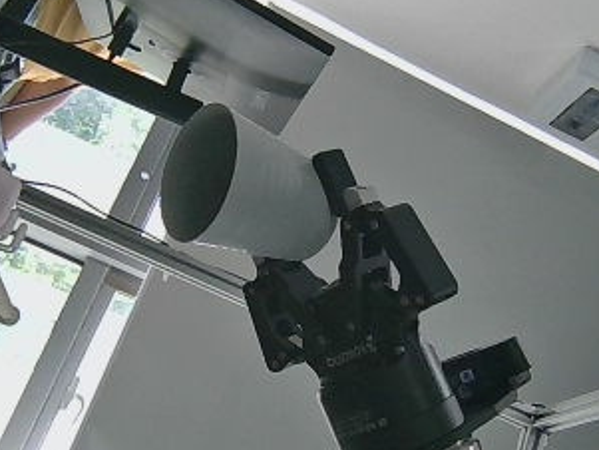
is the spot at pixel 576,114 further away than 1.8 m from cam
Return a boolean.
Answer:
True
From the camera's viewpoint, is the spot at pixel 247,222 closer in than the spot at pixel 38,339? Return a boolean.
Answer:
True
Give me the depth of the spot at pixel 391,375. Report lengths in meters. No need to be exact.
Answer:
0.5
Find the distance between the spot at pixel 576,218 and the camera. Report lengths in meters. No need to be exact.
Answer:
3.0
